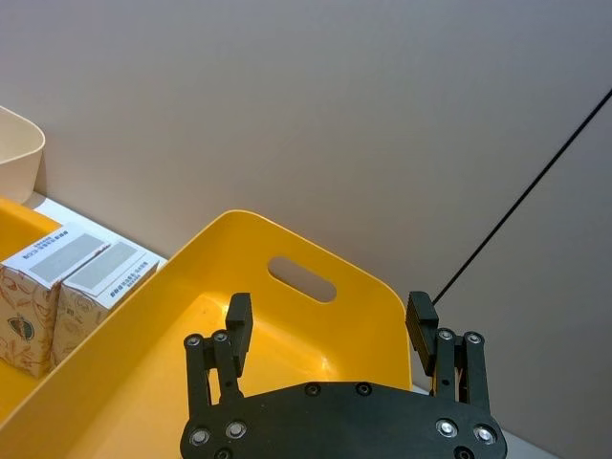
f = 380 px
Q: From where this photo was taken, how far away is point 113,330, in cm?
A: Somewhere near 22.7 centimetres.
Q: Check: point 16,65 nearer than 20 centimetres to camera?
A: No
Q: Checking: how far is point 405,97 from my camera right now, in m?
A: It's about 0.325 metres away.
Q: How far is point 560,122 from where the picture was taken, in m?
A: It's about 0.310 metres away.
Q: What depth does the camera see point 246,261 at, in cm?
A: It's roughly 40.2 centimetres from the lens.
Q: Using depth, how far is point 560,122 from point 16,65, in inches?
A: Roughly 20.5 inches.
